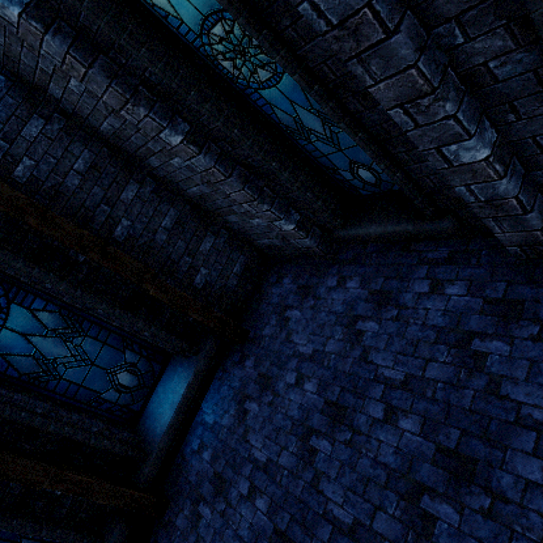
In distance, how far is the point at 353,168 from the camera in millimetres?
4888

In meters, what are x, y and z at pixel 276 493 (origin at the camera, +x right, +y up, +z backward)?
(0.05, -2.61, -4.93)

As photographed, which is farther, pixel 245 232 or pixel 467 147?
pixel 245 232

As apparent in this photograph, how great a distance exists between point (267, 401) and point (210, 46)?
443 centimetres

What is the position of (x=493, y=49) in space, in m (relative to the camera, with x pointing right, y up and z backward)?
(1.38, 1.39, -2.68)

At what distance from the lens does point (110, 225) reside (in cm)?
614

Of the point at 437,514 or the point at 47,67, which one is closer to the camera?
the point at 437,514

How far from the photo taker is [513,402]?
11.8 feet

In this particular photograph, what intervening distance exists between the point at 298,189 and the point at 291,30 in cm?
214

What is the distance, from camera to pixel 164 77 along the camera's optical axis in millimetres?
4188

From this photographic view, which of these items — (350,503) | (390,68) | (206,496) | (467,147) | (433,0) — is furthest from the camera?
(206,496)

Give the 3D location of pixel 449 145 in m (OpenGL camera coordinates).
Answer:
(1.33, 0.94, -3.21)

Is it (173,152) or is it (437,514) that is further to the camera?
(173,152)

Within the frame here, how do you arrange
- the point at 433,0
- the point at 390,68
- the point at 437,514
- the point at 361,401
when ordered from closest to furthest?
the point at 433,0 < the point at 390,68 < the point at 437,514 < the point at 361,401

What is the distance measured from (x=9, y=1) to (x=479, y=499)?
240 inches

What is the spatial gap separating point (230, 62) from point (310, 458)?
14.3 ft

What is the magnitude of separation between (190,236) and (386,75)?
4605mm

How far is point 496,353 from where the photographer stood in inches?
154

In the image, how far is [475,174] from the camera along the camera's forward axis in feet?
11.1

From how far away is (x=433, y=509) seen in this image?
3627 millimetres

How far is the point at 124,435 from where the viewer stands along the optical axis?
246 inches

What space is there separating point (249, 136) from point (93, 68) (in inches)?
70.4

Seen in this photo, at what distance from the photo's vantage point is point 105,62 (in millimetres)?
4435
